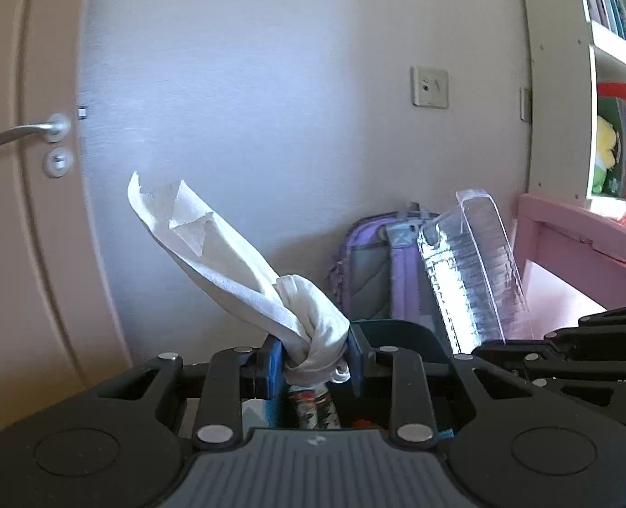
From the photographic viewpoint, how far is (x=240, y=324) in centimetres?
75.4

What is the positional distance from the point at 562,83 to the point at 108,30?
3.130ft

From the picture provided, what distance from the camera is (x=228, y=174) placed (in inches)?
25.10

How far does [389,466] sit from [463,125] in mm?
752

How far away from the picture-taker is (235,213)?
0.666m

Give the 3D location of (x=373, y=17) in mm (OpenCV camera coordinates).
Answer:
(120, -474, 558)

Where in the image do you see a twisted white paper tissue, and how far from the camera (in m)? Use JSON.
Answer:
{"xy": [237, 267], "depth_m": 0.131}

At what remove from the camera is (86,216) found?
0.518 meters

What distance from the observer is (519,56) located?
1.977 feet

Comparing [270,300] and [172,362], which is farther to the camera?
[270,300]

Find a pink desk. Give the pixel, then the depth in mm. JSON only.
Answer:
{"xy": [592, 249], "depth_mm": 507}

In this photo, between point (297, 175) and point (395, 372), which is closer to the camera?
point (395, 372)

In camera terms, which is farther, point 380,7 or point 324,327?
point 380,7

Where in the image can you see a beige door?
(13,176)

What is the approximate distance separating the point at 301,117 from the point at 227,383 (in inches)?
24.11

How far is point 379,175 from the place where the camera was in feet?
2.218

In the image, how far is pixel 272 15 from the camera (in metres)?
0.537

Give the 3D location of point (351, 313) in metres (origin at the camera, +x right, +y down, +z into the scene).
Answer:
(0.071, 0.111, 0.634)

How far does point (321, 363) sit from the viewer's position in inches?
5.15

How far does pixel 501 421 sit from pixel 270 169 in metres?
0.633
